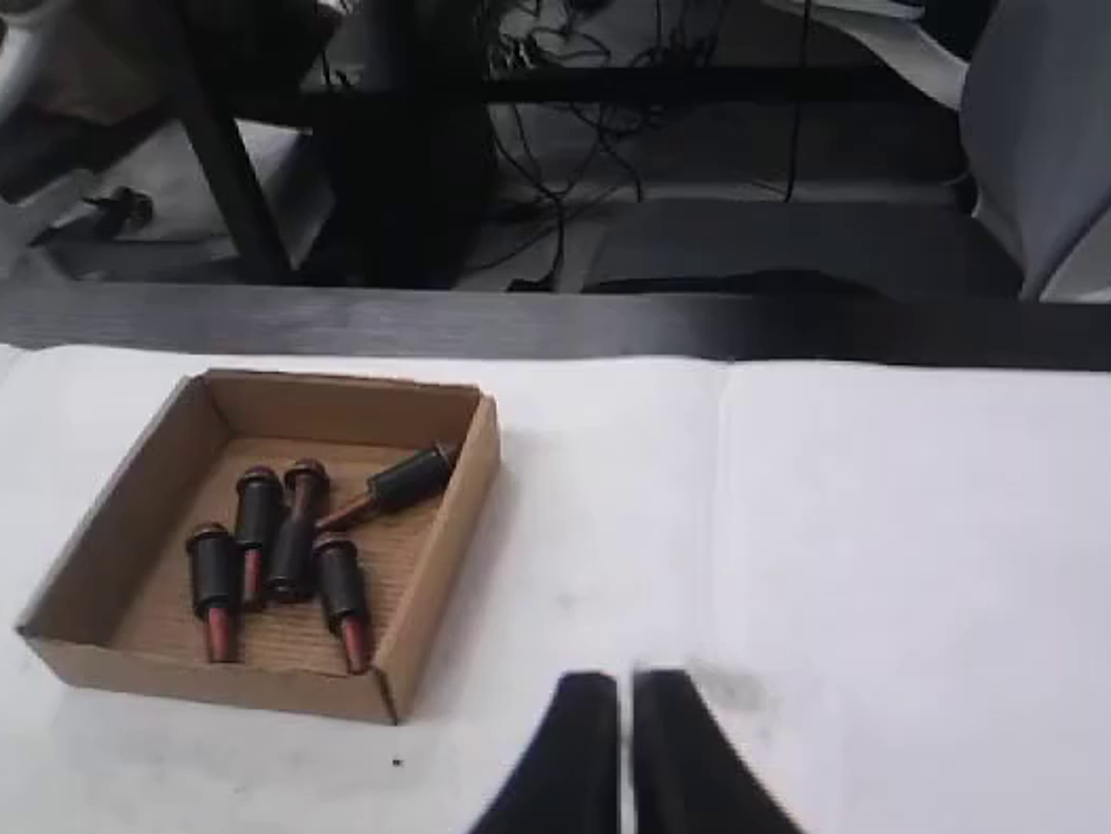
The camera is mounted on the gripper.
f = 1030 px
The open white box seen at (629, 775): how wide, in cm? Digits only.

Not visible.

